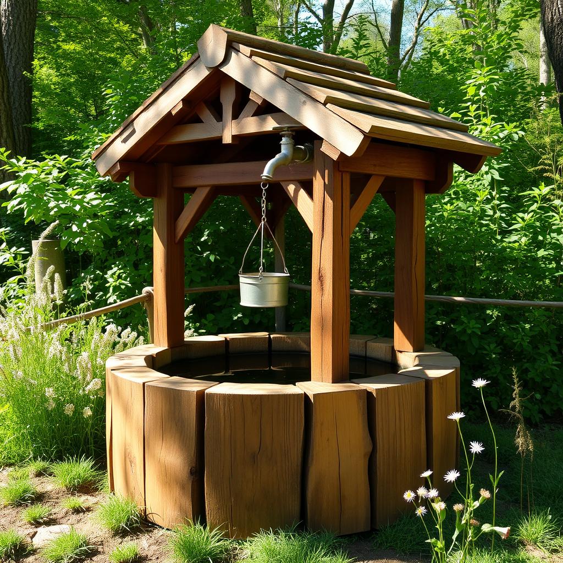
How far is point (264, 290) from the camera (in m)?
3.41
